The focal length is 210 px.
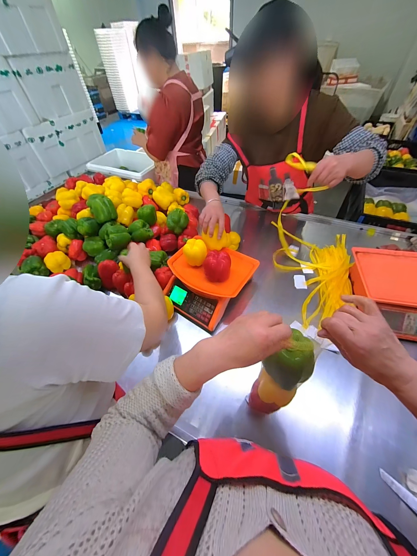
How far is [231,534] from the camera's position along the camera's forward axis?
0.189 meters

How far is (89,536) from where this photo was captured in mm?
161

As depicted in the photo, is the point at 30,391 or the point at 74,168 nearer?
the point at 30,391

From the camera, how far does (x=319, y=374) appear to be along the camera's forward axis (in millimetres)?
633

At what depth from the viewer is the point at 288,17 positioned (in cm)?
57.6

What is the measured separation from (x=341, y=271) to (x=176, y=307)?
26.32 inches

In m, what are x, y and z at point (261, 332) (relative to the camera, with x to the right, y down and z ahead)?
(0.076, 0.079, 0.301)

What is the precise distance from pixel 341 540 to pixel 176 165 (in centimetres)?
155.9

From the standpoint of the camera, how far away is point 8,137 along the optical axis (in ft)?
4.406

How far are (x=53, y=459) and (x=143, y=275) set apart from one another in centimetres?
40.5

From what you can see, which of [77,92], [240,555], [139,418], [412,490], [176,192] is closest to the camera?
[240,555]

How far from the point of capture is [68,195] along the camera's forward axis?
117.3cm

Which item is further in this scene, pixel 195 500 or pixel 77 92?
pixel 77 92

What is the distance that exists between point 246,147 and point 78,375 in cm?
98.5

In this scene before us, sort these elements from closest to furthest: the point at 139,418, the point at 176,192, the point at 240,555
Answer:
the point at 240,555
the point at 139,418
the point at 176,192

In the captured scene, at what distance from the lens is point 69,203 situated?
3.830 ft

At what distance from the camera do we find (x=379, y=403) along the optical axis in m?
0.556

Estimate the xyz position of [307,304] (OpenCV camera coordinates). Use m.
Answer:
(0.369, 0.099, 0.774)

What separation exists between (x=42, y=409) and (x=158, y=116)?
4.374 ft

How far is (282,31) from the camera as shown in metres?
0.602

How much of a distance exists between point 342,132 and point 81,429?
1.148m

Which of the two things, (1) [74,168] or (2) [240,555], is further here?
(1) [74,168]

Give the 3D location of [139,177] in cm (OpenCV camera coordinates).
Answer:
(-49.3, -71.5, 147.9)
